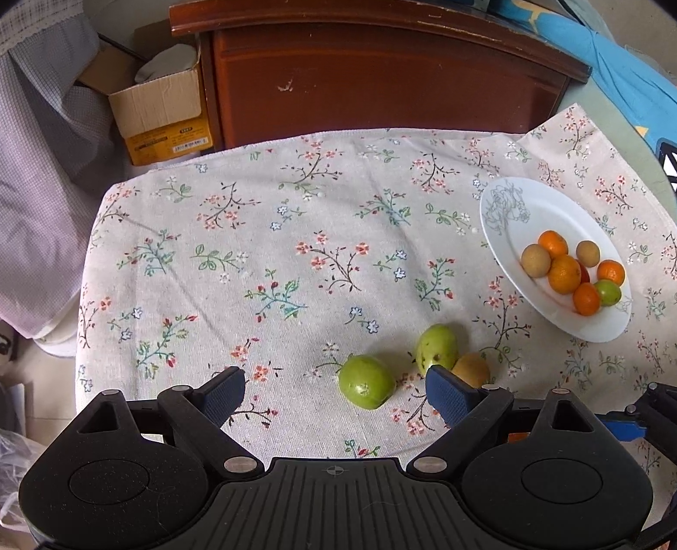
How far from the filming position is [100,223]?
241mm

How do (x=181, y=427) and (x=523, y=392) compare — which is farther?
(x=523, y=392)

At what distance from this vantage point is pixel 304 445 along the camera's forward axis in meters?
0.17

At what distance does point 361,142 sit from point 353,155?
25mm

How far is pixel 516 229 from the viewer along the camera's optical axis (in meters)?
0.29

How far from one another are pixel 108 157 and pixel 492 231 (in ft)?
1.63

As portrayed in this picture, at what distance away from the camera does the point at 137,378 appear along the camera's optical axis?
0.576 ft

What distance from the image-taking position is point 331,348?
207 millimetres

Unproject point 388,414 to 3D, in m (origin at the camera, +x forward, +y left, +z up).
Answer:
(0.184, -0.031, -0.085)

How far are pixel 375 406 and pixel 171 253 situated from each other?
19.0cm

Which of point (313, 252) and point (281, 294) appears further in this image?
point (313, 252)

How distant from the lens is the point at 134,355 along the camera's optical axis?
0.603ft

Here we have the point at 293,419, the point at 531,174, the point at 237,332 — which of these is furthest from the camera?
the point at 531,174

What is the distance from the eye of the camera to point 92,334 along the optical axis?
18.4 centimetres

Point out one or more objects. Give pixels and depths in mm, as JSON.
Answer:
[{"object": "floral cloth", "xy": [271, 252], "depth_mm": 244}, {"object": "dark wooden cabinet", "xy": [379, 80], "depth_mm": 283}, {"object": "cardboard box", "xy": [161, 114], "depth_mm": 345}, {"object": "brown fruit", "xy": [473, 369], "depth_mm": 182}, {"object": "green fruit", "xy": [366, 382], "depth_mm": 169}]

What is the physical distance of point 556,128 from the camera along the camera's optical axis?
1.098 feet

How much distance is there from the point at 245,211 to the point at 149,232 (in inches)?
3.43

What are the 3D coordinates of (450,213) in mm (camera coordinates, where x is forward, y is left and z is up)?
(289, -105, 59)
